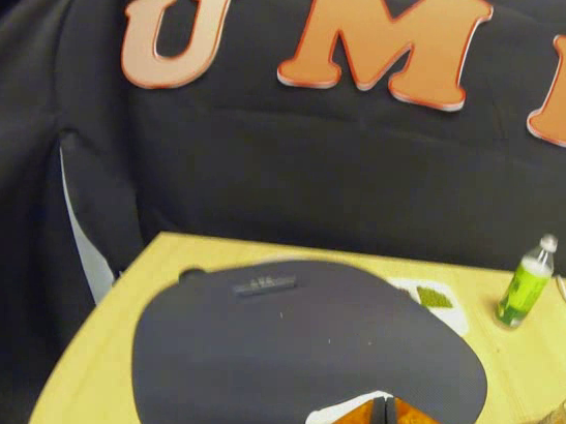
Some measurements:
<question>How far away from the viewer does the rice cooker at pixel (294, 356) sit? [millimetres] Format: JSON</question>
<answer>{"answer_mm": 175}</answer>
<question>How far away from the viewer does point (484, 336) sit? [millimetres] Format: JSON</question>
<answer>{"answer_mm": 405}</answer>
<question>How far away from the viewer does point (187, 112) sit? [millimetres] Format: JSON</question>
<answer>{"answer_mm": 681}</answer>
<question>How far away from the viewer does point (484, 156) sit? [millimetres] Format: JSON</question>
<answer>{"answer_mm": 556}</answer>
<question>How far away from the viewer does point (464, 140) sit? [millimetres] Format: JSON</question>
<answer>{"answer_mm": 553}</answer>
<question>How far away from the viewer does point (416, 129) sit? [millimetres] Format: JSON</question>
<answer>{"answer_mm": 569}</answer>
